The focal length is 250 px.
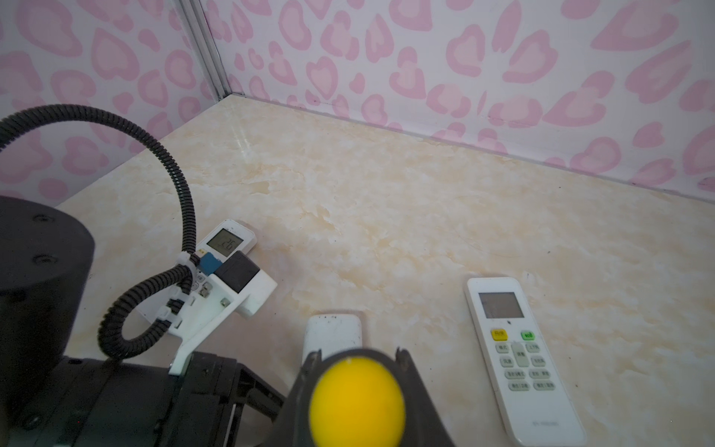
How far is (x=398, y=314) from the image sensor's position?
0.263m

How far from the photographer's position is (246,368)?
0.539 feet

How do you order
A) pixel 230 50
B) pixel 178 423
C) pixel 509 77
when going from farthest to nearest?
pixel 230 50, pixel 509 77, pixel 178 423

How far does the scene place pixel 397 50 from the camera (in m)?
0.423

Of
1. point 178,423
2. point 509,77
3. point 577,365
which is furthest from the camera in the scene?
point 509,77

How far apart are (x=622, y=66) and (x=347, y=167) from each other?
1.262 feet

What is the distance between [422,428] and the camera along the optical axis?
6.1 cm

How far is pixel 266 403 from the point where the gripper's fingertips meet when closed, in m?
0.123

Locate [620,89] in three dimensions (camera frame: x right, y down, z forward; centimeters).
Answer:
(35.9, -17.1, 33.8)

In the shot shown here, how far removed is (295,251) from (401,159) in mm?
230

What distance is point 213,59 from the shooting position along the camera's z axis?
581mm

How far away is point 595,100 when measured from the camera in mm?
356

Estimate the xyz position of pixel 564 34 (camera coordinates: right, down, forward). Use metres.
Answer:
(0.275, -0.233, 0.328)

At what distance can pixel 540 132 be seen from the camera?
0.411 meters

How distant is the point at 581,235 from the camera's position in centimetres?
31.9

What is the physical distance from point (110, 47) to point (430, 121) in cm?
59.0

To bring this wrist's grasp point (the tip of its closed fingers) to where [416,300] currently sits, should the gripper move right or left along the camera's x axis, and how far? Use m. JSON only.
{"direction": "right", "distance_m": 0.067}

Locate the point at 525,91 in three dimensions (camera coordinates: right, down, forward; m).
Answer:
(0.261, -0.192, 0.384)

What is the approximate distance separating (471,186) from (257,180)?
334mm

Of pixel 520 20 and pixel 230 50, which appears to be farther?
pixel 230 50

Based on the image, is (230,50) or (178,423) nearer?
(178,423)

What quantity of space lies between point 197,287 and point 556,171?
498mm

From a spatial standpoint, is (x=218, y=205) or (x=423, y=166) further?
(x=423, y=166)

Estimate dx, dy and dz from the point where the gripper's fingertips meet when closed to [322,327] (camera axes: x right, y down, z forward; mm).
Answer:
(-31, 44, 151)

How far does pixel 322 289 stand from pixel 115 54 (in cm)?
56.0

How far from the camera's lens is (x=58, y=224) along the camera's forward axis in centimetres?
11.1

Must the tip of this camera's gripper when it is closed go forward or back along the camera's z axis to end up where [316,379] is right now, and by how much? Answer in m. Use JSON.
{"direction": "back", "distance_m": 0.020}
